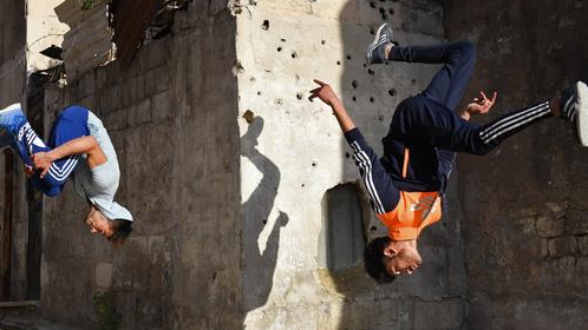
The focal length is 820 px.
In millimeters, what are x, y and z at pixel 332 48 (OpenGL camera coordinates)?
(355, 1080, -7644)

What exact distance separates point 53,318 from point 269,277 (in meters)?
3.96

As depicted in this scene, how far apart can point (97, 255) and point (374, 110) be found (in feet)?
11.5

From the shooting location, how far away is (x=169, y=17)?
8.07 m

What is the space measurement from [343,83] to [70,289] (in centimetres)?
415

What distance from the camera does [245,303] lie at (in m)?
6.72

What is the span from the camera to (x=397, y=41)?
8.08 metres

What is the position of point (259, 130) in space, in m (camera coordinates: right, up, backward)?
(-0.30, 0.30, -7.04)

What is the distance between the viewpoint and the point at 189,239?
751cm

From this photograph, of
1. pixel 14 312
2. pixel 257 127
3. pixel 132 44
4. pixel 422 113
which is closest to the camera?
pixel 422 113

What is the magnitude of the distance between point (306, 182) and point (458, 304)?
1.98 m

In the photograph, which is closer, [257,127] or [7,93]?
[257,127]

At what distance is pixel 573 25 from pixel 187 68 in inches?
137

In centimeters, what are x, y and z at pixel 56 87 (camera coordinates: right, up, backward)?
(-303, 98, -1034)

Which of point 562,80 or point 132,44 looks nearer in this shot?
point 562,80

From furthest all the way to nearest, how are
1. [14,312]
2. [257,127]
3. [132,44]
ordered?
[14,312], [132,44], [257,127]

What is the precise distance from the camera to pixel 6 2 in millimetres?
12784

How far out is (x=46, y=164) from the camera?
5262mm

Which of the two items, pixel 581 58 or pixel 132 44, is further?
pixel 132 44

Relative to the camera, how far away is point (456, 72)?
5377mm

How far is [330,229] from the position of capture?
24.5 feet

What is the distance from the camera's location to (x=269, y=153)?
23.2 ft

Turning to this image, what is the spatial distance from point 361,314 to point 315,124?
1.74 metres
